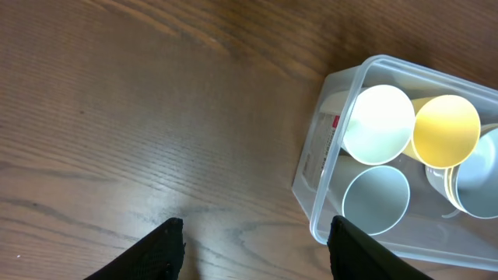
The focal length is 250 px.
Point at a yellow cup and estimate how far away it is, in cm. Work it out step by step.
Pixel: (445, 137)
Opposite edges: (437, 168), (449, 95)
Apparent size = √((449 - 437)² + (168 - 95)²) = 74 px
Physical size ≈ 7.5 cm
Depth = focal length × physical size / apparent size = 250 × 7.5 / 74 = 25.3 cm
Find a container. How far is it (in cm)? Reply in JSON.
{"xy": [438, 236], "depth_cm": 35.4}
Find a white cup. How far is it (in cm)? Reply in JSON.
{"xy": [369, 189], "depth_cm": 29.1}
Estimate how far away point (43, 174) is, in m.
0.285
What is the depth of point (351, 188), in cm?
29.7
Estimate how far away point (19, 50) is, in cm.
25.8
